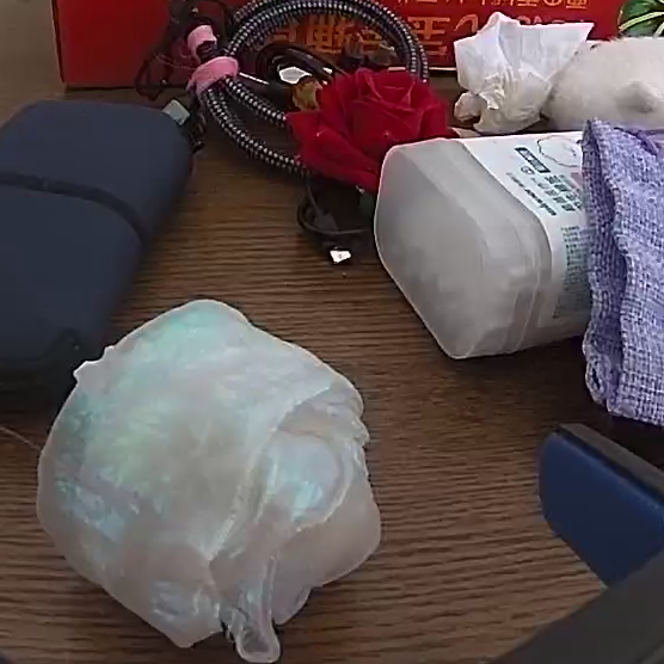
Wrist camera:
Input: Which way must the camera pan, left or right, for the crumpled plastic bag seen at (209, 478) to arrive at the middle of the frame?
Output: left
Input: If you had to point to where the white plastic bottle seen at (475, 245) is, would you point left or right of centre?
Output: right
